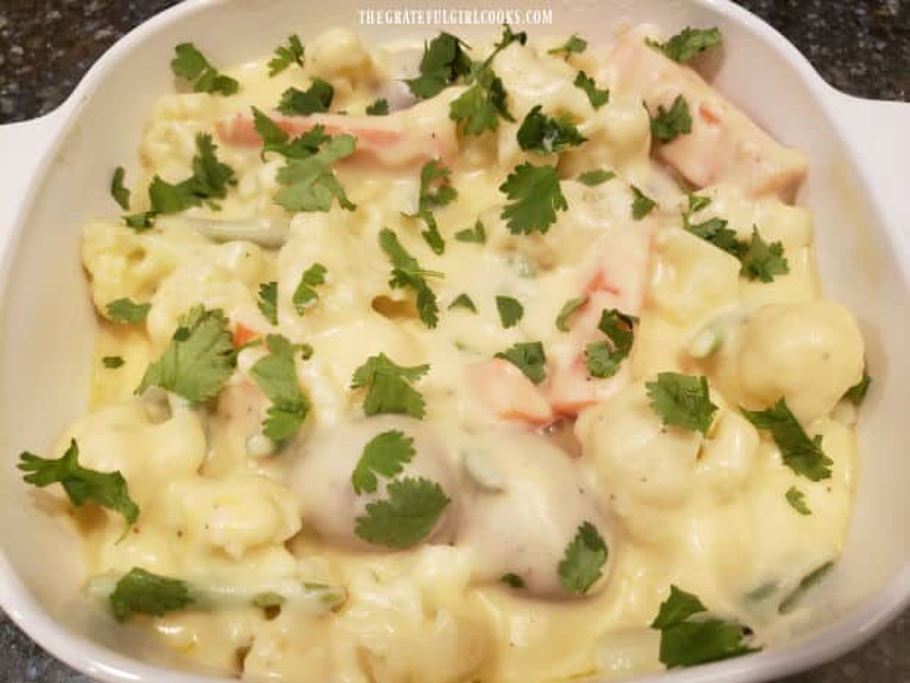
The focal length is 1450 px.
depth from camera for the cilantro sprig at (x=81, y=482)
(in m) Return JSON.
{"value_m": 0.335}
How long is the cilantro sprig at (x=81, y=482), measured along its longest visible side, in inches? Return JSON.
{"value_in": 1.2}
